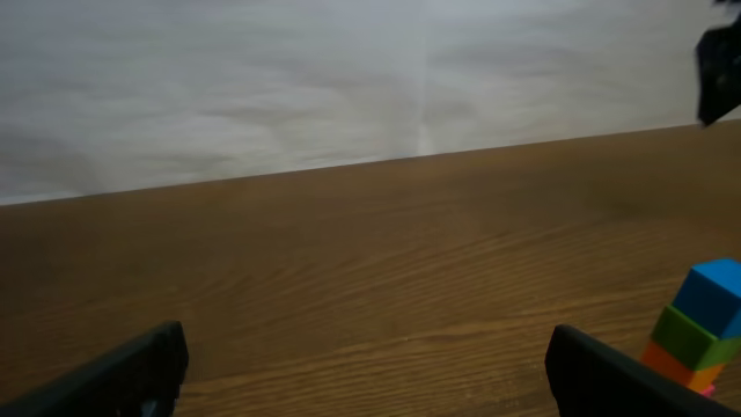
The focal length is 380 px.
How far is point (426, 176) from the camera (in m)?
0.599
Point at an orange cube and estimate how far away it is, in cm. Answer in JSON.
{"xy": [657, 358], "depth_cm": 23.1}
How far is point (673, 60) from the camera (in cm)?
69.7
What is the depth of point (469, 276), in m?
0.389
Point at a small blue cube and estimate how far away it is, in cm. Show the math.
Position in the image: (709, 297)
Edges: (706, 263), (706, 329)
Size in the image = 329 - 263 = 66 px
Physical size ≈ 3.6 cm
Distance from the camera = focal length × physical size / size in the image = 380 × 3.6 / 66 = 20.7 cm
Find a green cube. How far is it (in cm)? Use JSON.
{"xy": [680, 335], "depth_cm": 21.4}
